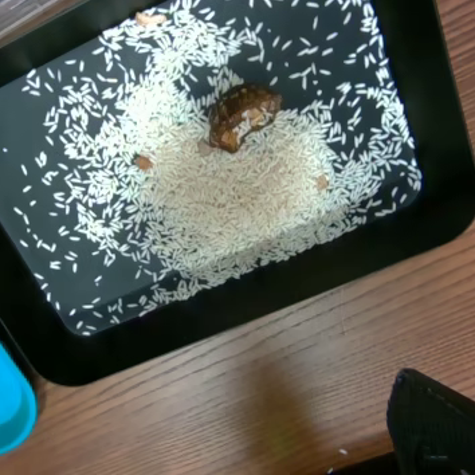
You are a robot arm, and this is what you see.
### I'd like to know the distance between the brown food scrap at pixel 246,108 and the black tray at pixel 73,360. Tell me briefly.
They're about 19.2 centimetres apart.

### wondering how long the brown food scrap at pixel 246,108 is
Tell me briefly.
It's about 4.0 centimetres long.

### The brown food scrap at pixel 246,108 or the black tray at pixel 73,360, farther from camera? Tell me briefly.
The black tray sits farther back.

